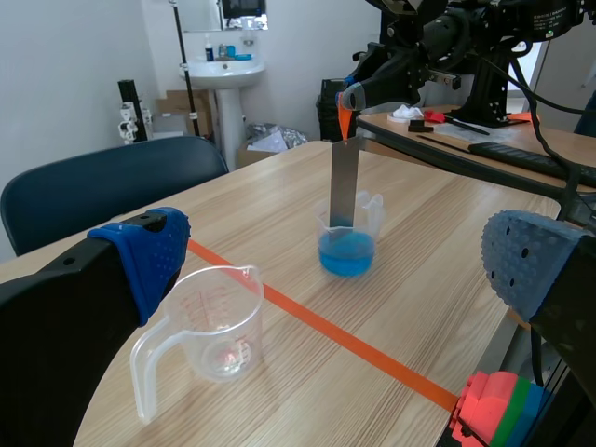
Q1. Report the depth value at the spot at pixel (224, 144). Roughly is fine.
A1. about 2.66 metres

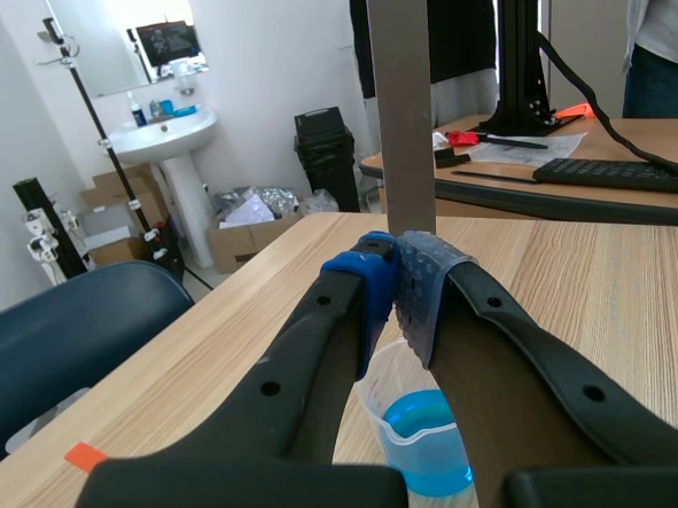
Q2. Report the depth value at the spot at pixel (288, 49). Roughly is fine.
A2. about 2.50 metres

